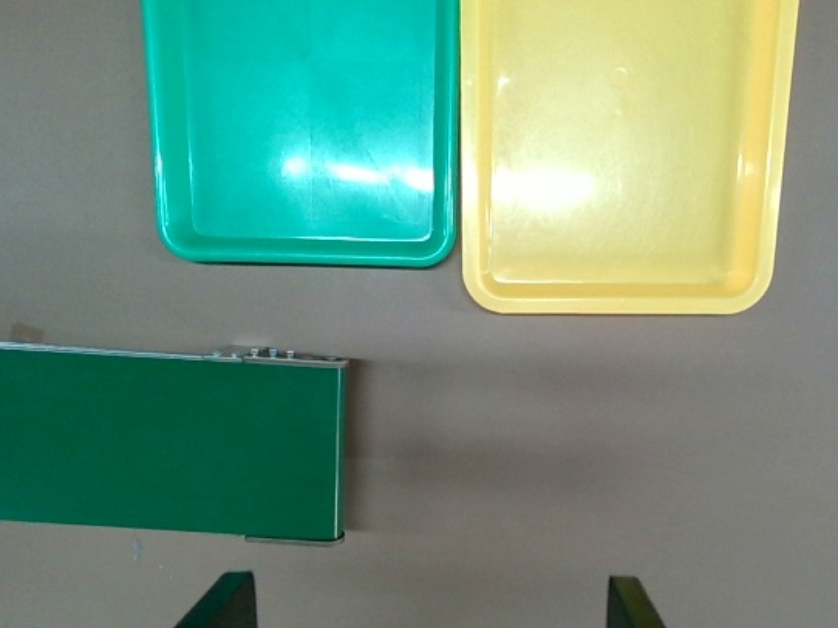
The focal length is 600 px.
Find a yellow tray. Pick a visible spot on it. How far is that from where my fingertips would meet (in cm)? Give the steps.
Where the fingertips would meet: at (437, 591), depth ~ 16.4 cm
Yellow tray: at (625, 119), depth ~ 50.7 cm
Ahead = object depth - fingertip depth = 50.7 - 16.4 = 34.3 cm
Right of the fingertips ~ 13.7 cm
Down from the fingertips ~ -27.6 cm
Straight-line distance = sqrt(ahead**2 + right**2 + down**2) = sqrt(34.3**2 + 13.7**2 + (-27.6)**2) = 46.1 cm
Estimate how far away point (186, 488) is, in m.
0.50
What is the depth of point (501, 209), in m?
0.52
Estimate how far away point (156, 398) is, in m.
0.48
